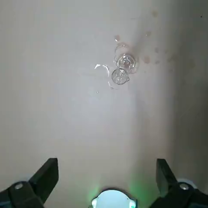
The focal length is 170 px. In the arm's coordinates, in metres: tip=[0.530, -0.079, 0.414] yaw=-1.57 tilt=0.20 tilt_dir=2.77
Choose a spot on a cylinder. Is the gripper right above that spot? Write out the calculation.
Cylinder: pixel (124, 66)
Spot straight below the gripper: (126, 82)
Error right in the image ≈ -0.005 m
Error up in the image ≈ 0.053 m
Image right, in the arm's axes = (cos(yaw), sin(yaw)) = (cos(-1.57), sin(-1.57)) = (0.001, -1.000)
Image up, in the arm's axes = (-sin(yaw), cos(yaw)) = (1.000, 0.001)
Move = error right · image right + error up · image up = -0.005 · (0.001, -1.000) + 0.053 · (1.000, 0.001) = (0.053, 0.005) m
Goal = tip + move = (0.530, -0.079) + (0.053, 0.005) = (0.583, -0.074) m
Distance to move = √(0.053² + 0.005²) = 0.053 m
Lined up (within 0.02 m)? 0.053 ≥ 0.02, so no
